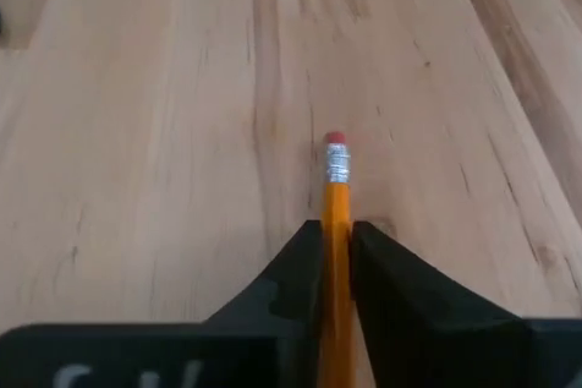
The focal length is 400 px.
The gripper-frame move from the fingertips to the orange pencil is 0.3 centimeters left, 1.2 centimeters up and 1.3 centimeters back.
